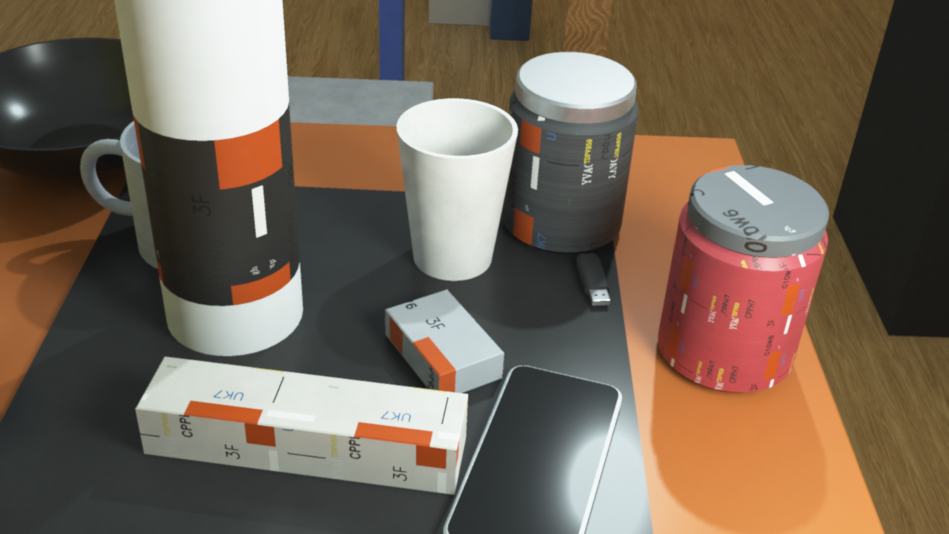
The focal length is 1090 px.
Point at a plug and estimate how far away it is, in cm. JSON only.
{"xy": [593, 279], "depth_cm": 75.0}
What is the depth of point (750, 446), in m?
0.644
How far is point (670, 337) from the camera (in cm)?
68.3
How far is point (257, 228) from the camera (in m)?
0.638
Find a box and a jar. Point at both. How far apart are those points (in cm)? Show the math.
Box: pixel (444, 343), depth ≈ 66.9 cm
Jar: pixel (570, 151), depth ≈ 73.0 cm
Offset across the image ≈ 14.9 cm
Depth offset = 73.0 − 66.9 = 6.1 cm
Straight-line distance = √(offset across the image² + depth offset²) = √(14.9² + 6.1²) = 16.1 cm
